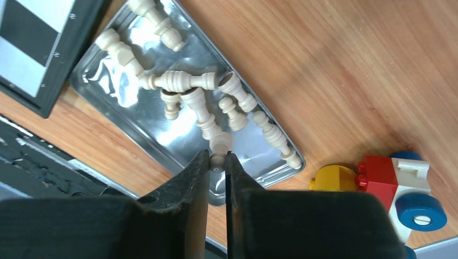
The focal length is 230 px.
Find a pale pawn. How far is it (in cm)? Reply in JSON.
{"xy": [229, 86], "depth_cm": 17.2}
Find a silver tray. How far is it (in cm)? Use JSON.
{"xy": [130, 105], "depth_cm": 21.0}
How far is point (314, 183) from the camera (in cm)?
22.8
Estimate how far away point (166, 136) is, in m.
0.227
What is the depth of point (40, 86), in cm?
18.7
